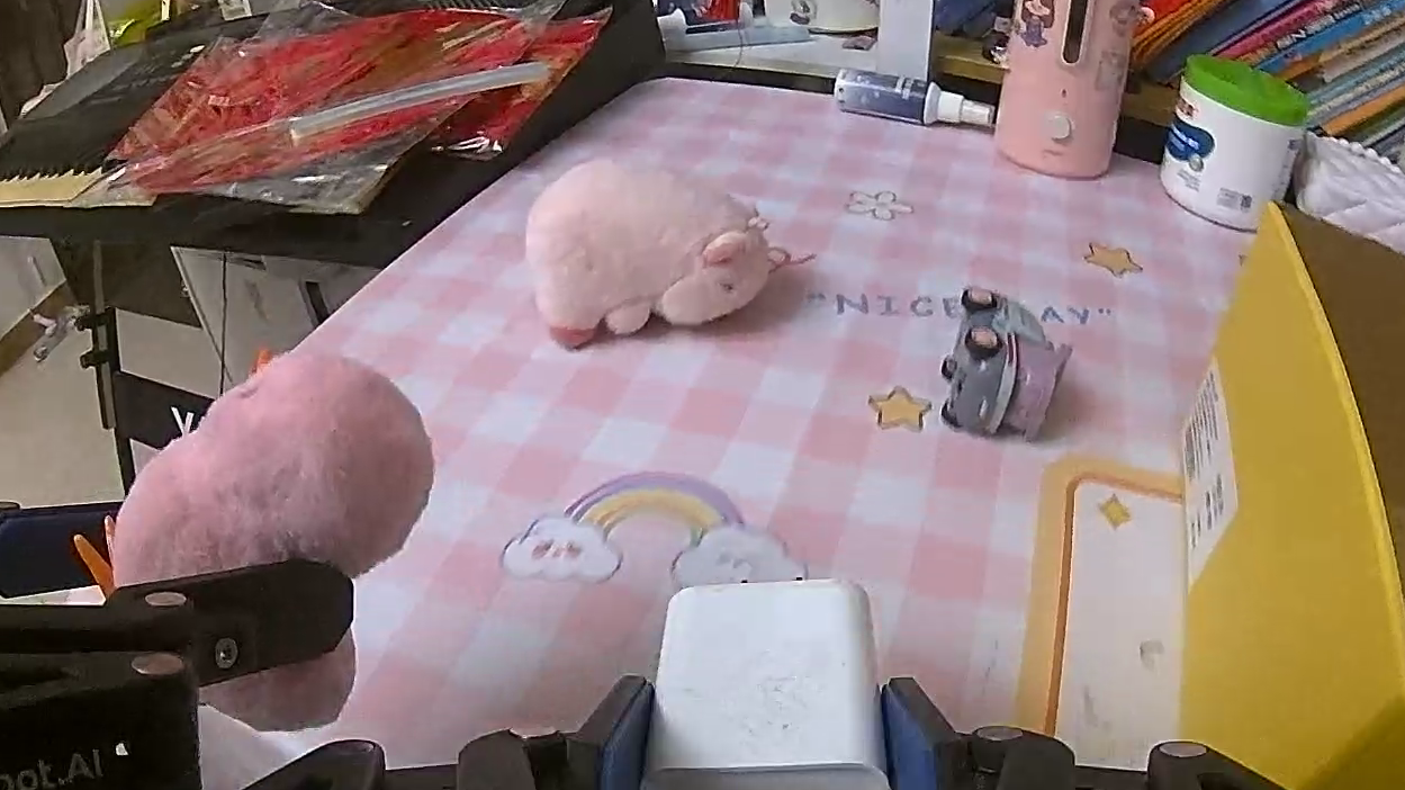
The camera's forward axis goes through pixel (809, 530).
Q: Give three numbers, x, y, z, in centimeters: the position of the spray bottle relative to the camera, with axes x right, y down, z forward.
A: 10.1, -30.1, 56.8
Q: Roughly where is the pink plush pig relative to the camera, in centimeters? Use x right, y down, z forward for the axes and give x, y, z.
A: -5.2, -10.5, 34.6
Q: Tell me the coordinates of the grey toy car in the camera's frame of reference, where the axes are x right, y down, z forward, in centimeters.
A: 8.9, -4.7, 31.7
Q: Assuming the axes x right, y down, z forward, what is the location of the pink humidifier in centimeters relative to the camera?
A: 19.4, -28.7, 46.4
